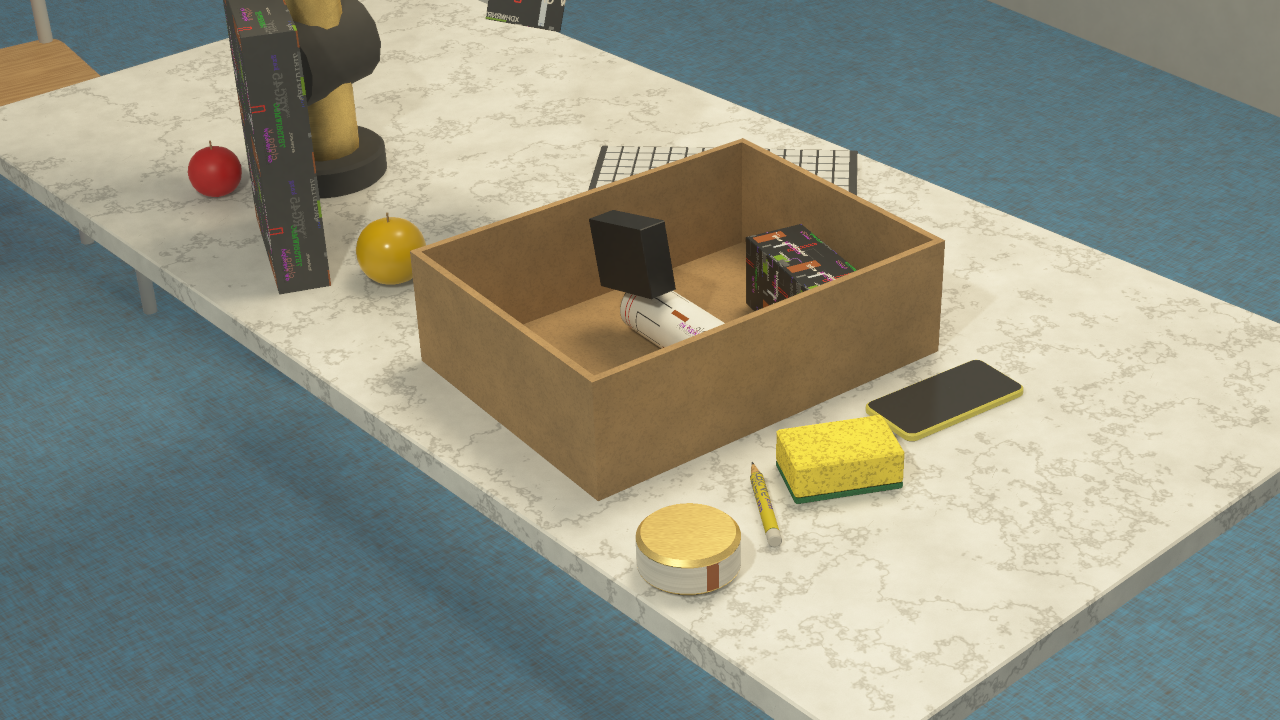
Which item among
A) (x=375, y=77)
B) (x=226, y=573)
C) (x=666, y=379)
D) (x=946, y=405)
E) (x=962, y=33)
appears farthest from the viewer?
(x=962, y=33)

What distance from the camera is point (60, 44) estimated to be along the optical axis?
3729 millimetres

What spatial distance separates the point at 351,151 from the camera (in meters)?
2.12

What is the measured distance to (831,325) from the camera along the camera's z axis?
1.66 metres

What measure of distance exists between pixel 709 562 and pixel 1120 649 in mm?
1474

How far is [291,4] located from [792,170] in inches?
23.28

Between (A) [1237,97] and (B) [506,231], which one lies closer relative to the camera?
(B) [506,231]

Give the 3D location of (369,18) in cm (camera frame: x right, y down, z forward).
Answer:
(-30.6, -38.7, 208.1)

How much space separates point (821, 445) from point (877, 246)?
0.29 metres

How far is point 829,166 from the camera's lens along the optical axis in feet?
6.87

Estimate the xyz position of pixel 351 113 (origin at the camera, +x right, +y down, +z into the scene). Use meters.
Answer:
(-0.331, -0.282, 2.106)

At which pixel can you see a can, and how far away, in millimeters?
[688,549], 1456 millimeters

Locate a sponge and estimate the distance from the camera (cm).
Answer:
(839, 459), 155.2 cm

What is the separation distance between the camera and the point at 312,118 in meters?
2.08

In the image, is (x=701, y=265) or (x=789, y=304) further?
(x=701, y=265)

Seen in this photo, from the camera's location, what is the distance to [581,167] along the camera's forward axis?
2.15 metres

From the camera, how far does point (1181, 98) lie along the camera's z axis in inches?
175.90

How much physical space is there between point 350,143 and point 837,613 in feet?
3.11

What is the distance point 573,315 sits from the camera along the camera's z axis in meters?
1.85
